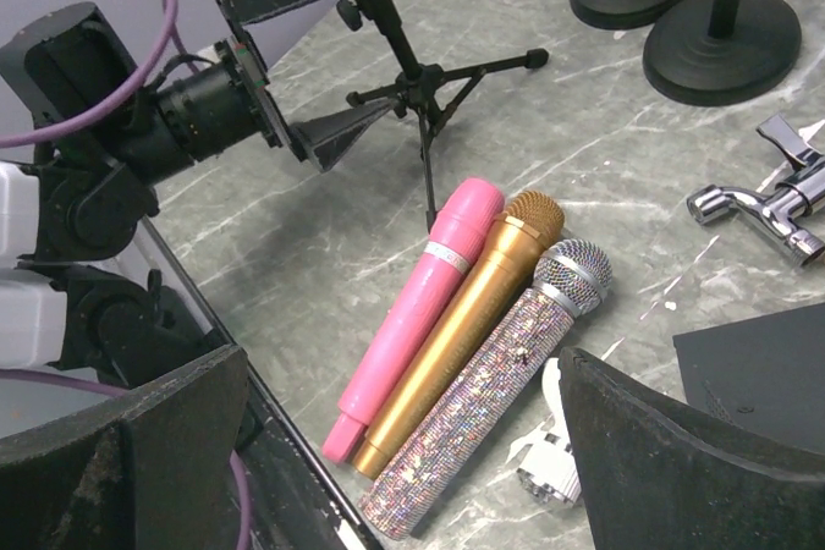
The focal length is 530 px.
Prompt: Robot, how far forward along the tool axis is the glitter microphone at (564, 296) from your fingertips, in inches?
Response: 5.4

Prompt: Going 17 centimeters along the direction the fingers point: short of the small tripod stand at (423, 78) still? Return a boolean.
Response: True

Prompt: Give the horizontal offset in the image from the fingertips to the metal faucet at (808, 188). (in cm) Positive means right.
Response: 25.1

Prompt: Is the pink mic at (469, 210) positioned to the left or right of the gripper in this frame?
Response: right

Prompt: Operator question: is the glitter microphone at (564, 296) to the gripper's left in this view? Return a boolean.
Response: False

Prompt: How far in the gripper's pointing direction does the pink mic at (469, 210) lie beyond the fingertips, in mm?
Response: 218

